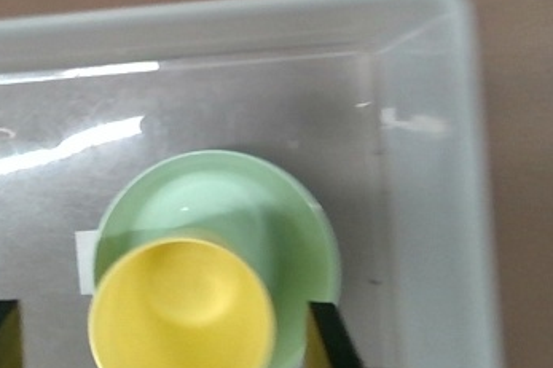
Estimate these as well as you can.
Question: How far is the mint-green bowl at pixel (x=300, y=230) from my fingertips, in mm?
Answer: 176 mm.

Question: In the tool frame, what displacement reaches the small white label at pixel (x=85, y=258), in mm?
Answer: 55 mm to the left, 33 mm down and 179 mm forward.

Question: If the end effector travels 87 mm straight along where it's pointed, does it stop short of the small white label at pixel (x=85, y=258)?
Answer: Yes.

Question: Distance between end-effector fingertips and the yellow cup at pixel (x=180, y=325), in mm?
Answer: 142 mm.

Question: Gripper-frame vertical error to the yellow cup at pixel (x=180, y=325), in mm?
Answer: 51 mm down.

